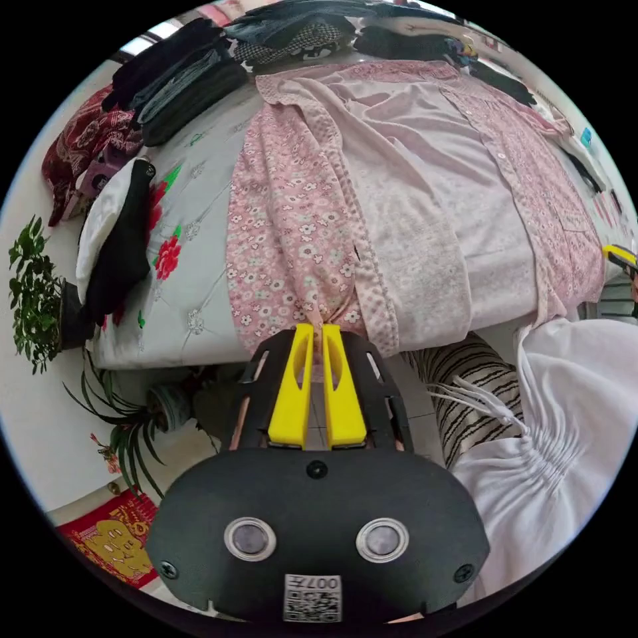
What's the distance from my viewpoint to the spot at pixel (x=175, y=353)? 20.8 centimetres
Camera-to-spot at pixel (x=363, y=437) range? 6.0 centimetres
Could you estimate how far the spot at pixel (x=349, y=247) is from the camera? 12.6 centimetres
